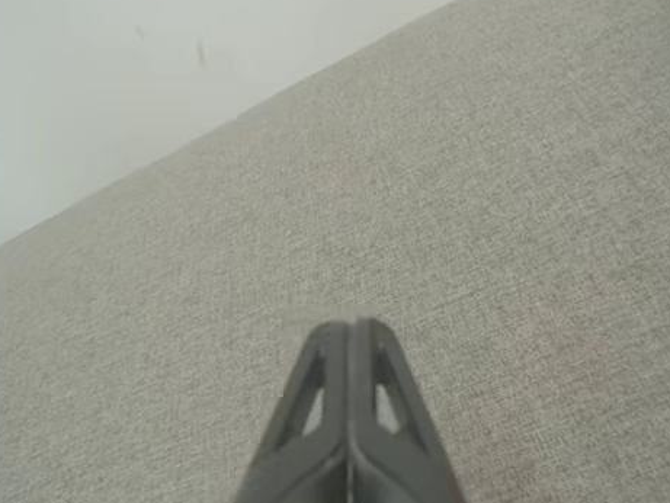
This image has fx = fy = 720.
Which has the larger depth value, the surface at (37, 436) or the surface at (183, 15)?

Comparing the surface at (183, 15) and the surface at (37, 436), the more distant object is the surface at (183, 15).

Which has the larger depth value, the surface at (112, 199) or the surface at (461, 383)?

Comparing the surface at (461, 383) and the surface at (112, 199), the more distant object is the surface at (112, 199).

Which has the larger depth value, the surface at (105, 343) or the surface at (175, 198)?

Comparing the surface at (175, 198) and the surface at (105, 343), the more distant object is the surface at (175, 198).

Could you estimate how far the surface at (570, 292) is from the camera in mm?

From where the picture was taken, the surface at (570, 292) is about 188 mm away.

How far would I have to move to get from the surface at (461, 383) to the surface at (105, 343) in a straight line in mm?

Measured point to point, the surface at (461, 383) and the surface at (105, 343) are 155 mm apart.

